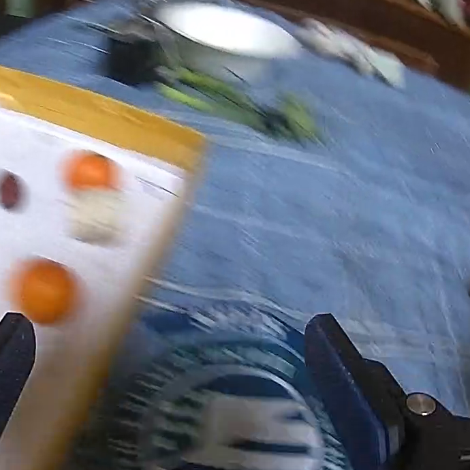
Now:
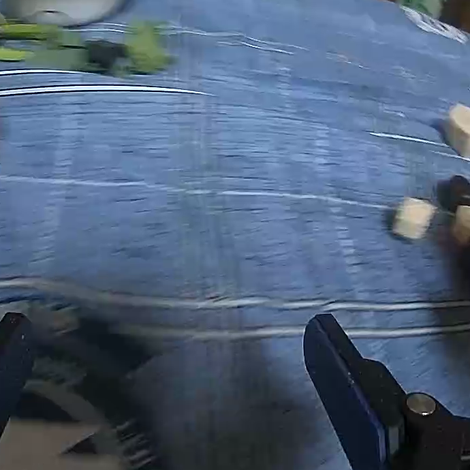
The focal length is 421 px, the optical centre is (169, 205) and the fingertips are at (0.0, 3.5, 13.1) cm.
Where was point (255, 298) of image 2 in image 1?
[390, 331]
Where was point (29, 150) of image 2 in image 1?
[220, 189]
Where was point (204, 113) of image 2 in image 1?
[349, 186]
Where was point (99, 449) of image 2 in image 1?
[305, 421]
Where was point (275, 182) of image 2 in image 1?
[398, 248]
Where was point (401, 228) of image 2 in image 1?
out of view
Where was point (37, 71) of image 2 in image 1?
[218, 121]
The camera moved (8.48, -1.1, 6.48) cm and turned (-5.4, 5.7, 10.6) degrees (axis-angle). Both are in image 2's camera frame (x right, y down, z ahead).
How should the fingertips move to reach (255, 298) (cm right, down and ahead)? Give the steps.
In image 1: (390, 331)
Lens distortion: too large to triangulate
Estimated depth: about 18.2 cm
Right of the camera = (x - centre x) * depth / focal length = (255 - 169) * 18.2 / 421 = 3.7 cm
Down from the camera = (y - centre y) * depth / focal length = (298 - 205) * 18.2 / 421 = 4.0 cm
Offset = (right, down, depth) - fingertips = (3.7, 4.0, 18.2) - (0.0, 3.5, 13.1) = (3.7, 0.5, 5.1) cm
Would the fingertips close on that exact spot? no
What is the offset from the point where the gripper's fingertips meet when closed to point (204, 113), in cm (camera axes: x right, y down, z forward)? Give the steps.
In image 1: (349, 186)
Lens distortion: too large to triangulate
Estimated depth: about 26.9 cm
Right of the camera = (x - centre x) * depth / focal length = (204 - 169) * 26.9 / 421 = 2.2 cm
Down from the camera = (y - centre y) * depth / focal length = (113 - 205) * 26.9 / 421 = -5.9 cm
Offset = (right, down, depth) - fingertips = (2.2, -5.9, 26.9) - (0.0, 3.5, 13.1) = (2.2, -9.4, 13.8) cm
Would the fingertips close on that exact spot? no
